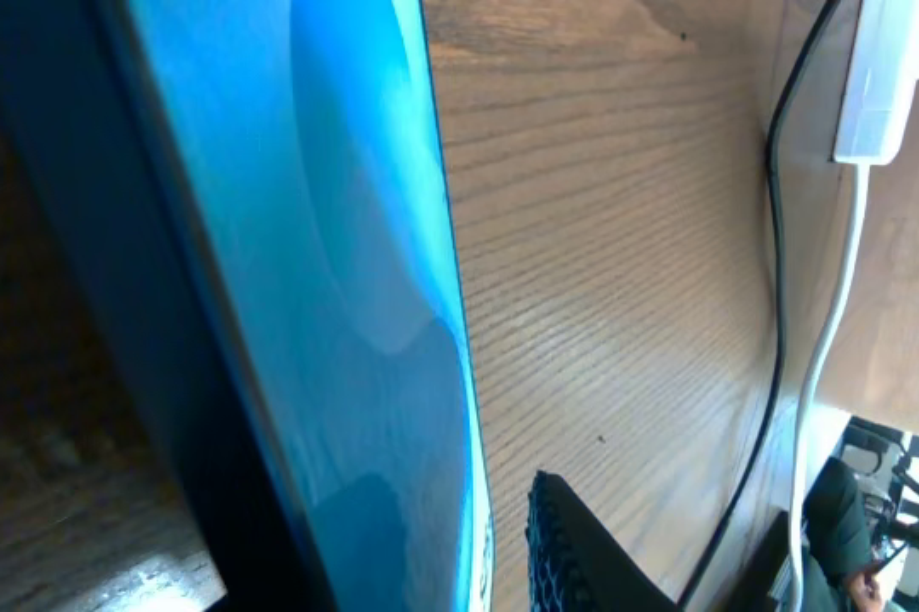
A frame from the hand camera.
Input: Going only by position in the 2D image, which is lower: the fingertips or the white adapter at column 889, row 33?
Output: In the 2D image, the fingertips appear lower than the white adapter at column 889, row 33.
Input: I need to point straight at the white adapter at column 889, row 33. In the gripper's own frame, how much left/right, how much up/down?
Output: The gripper should go 8.7 in to the right and 3.0 in up.
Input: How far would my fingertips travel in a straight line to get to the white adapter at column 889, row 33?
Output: It's 13.4 in.
